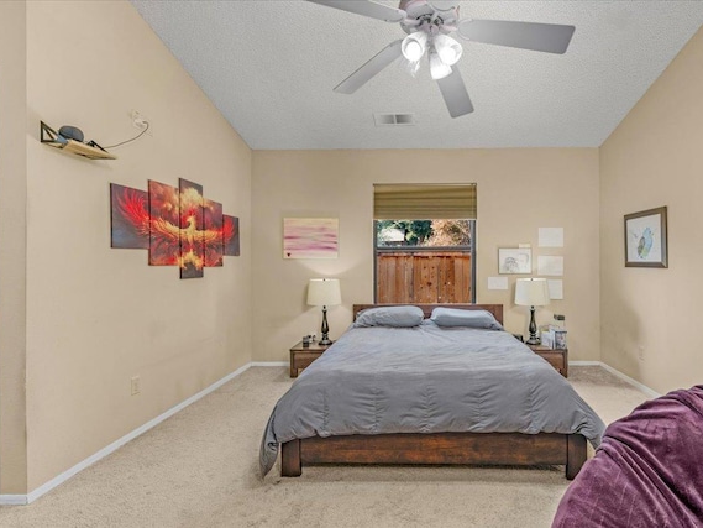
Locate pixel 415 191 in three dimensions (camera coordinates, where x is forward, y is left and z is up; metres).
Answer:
(4.82, -0.78, 0.88)

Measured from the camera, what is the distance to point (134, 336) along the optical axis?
2.88m

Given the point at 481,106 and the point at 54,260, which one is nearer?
the point at 54,260

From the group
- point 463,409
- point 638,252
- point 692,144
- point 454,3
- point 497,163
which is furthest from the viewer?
point 497,163

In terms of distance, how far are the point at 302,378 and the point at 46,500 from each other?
1.42m

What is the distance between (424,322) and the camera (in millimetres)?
4381

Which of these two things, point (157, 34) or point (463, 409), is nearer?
point (463, 409)

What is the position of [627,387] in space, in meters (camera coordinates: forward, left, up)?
(3.83, -2.66, -1.19)

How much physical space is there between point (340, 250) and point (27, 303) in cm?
315

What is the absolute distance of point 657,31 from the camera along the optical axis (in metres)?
2.99

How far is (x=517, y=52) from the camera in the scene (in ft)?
10.6

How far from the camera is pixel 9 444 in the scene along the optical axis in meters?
2.08

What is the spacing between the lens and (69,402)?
2340 mm

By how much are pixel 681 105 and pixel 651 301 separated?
5.56ft

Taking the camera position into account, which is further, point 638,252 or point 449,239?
point 449,239

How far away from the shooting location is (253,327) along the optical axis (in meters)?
4.90

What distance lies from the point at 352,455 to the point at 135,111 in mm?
2763

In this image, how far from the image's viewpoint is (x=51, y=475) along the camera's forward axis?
2.22m

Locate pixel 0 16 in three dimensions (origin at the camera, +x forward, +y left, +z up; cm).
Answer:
(212, 181, 127)

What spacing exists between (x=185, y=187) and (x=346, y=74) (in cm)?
172

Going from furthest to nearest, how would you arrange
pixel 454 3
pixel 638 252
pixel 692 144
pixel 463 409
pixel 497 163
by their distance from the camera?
pixel 497 163 > pixel 638 252 > pixel 692 144 > pixel 463 409 > pixel 454 3

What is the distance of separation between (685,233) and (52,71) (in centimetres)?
452

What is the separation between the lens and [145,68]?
3043 mm
